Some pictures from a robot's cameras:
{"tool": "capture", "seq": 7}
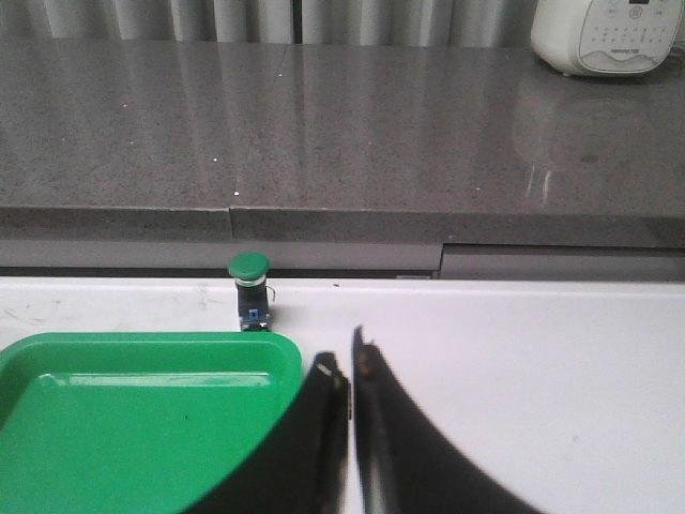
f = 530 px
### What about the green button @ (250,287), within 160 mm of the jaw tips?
No.

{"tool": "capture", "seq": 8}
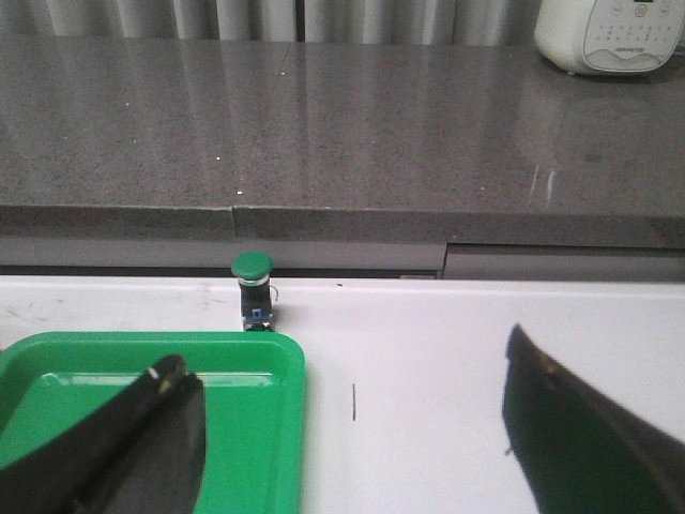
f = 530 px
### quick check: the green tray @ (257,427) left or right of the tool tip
Left.

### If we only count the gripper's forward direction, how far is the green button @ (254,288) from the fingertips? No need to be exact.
About 346 mm.

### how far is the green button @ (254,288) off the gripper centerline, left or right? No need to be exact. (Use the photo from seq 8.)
Left: 85 mm.

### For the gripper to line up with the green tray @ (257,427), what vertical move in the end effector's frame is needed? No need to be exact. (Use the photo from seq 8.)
Down: 220 mm.

